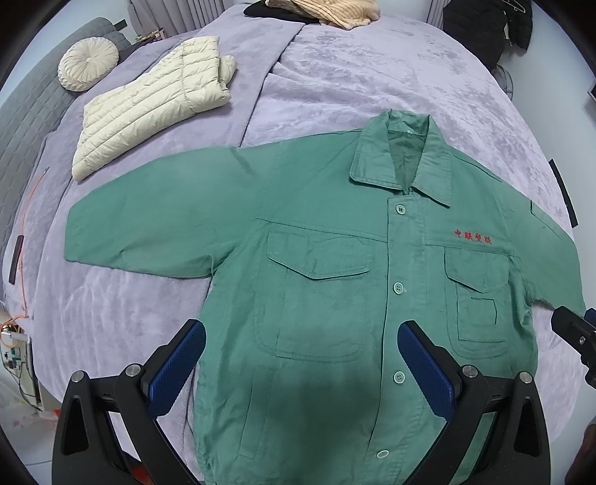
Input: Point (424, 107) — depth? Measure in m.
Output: 0.352 metres.
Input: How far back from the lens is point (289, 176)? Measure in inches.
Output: 12.8 inches.
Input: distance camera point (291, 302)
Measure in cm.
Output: 27.4 centimetres.
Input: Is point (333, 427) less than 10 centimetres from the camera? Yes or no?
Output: No.
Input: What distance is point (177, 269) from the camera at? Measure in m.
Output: 0.286 metres.
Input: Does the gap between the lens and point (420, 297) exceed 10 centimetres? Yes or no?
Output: Yes.
